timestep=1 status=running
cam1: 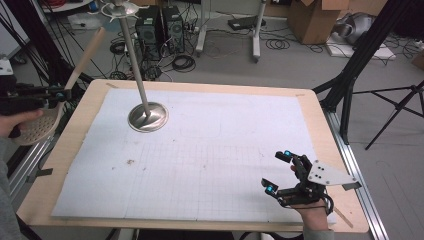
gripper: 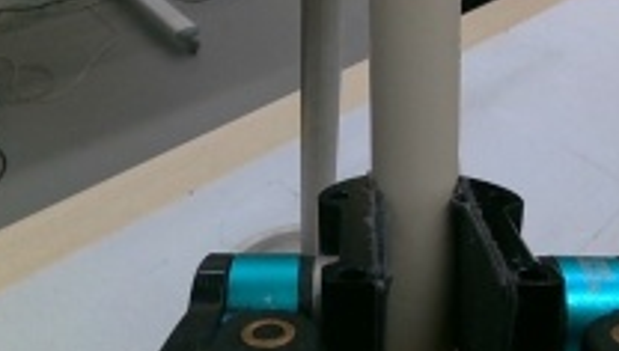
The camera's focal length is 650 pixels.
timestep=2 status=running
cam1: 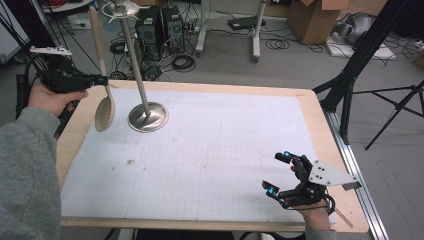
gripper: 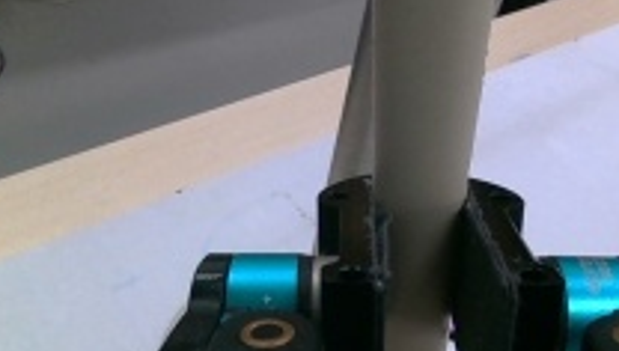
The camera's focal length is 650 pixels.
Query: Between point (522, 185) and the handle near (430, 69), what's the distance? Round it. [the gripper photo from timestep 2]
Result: 15 inches.
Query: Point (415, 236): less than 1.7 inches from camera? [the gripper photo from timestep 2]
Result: No.
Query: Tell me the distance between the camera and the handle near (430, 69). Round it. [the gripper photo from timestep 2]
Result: 3 inches.
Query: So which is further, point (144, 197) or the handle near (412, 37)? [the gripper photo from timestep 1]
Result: Point (144, 197).
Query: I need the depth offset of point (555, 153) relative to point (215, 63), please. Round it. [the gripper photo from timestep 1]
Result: -52 inches.
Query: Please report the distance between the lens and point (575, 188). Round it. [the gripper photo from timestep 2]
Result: 18 inches.
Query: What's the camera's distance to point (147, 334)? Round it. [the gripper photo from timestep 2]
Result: 13 inches.
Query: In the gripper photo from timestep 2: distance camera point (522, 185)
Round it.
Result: 18 inches.
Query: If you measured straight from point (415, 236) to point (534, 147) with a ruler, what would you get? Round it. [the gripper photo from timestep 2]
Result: 16 inches.
